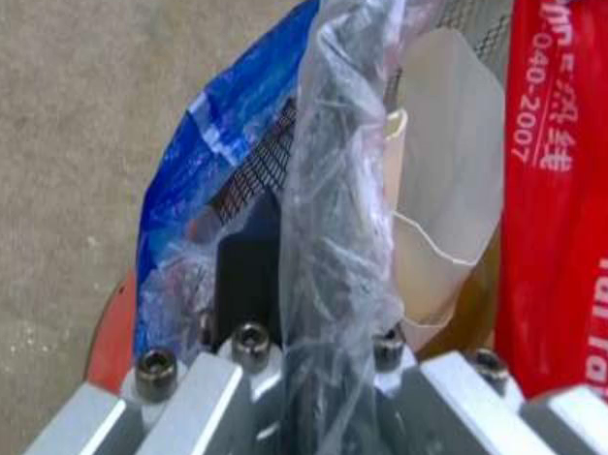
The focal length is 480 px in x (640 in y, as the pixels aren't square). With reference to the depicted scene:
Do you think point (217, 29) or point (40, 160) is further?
point (217, 29)

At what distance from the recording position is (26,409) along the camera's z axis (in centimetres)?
38.9

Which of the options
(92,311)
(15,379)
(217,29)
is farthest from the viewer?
(217,29)

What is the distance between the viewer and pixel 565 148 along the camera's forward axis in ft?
0.30

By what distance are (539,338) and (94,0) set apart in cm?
70.1

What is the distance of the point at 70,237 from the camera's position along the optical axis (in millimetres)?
476

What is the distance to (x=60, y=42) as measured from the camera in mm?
586

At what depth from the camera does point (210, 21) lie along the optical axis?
0.72 metres

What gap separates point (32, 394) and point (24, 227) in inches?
5.50

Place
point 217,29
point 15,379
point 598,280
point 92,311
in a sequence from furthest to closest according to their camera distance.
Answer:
point 217,29 → point 92,311 → point 15,379 → point 598,280

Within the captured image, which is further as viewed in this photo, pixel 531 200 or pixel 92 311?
pixel 92 311

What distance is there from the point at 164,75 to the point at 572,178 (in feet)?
2.00

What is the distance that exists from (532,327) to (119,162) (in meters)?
0.52

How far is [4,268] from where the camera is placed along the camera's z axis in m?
0.43

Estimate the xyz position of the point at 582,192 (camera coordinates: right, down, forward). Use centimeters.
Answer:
(4.8, -0.5, 8.8)

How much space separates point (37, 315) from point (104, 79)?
264 mm

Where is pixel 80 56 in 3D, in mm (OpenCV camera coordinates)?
(-296, -171, 590)

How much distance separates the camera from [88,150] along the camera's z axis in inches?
20.91

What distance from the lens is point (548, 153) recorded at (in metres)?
0.09

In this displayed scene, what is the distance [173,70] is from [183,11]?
0.348 ft

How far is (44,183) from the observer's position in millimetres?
490

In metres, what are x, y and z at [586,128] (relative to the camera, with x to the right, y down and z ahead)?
(0.049, -0.013, 0.089)
